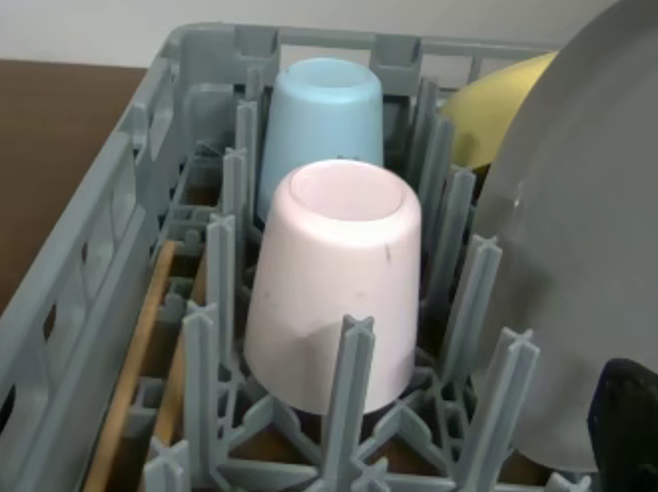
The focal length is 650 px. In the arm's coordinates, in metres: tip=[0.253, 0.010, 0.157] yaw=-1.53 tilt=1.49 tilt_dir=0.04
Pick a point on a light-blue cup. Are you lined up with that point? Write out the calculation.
Light-blue cup: at (328, 94)
Where the gripper would land if it went straight down: below the picture
Offset right in the picture ≈ 0.031 m
Offset up in the picture ≈ 0.233 m
Picture right, in the arm's axes = (cos(yaw), sin(yaw)) = (cos(-1.53), sin(-1.53)) = (0.041, -0.999)
Picture up, in the arm's axes = (-sin(yaw), cos(yaw)) = (0.999, 0.041)
Move = offset right · picture right + offset up · picture up = 0.031 · (0.041, -0.999) + 0.233 · (0.999, 0.041) = (0.234, -0.021) m
New position = tip + move = (0.253, 0.010) + (0.234, -0.021) = (0.487, -0.011) m
Distance to move = √(0.234² + (-0.021)²) = 0.235 m
Lined up (within 0.02 m)? 0.235 ≥ 0.02, so no
